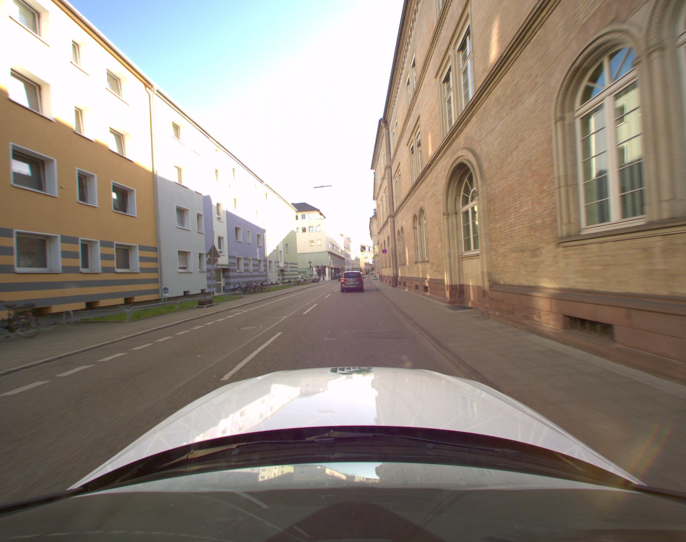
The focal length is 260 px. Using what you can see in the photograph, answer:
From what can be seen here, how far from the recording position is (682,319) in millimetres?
2812

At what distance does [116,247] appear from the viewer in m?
11.9

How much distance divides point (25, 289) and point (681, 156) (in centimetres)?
1549

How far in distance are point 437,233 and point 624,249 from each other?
24.6 feet

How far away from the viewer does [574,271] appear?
4.25 metres

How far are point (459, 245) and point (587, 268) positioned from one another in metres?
5.71

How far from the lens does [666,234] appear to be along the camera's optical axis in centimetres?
298

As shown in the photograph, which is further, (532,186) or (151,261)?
(151,261)

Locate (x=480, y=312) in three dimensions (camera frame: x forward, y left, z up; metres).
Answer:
(7.18, -3.72, -1.20)

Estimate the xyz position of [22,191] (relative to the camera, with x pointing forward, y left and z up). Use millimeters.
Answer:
(8470, 10750, 2548)

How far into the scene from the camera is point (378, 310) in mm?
9953

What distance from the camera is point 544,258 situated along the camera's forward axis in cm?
488

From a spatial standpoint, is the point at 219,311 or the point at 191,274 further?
the point at 191,274

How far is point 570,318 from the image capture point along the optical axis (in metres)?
4.44

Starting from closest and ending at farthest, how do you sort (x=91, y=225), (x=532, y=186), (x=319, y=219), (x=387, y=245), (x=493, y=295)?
(x=532, y=186)
(x=493, y=295)
(x=91, y=225)
(x=387, y=245)
(x=319, y=219)

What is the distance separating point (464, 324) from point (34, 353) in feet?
32.8

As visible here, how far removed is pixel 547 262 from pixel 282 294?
63.5ft

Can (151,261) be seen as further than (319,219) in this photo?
No

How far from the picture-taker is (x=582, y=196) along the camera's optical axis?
433cm

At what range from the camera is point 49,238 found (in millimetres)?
9406

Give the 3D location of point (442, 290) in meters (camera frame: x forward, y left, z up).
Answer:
(10.41, -3.85, -0.84)

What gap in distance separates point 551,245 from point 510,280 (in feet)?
4.90

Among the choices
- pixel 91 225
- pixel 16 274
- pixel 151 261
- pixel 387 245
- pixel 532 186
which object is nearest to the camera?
pixel 532 186
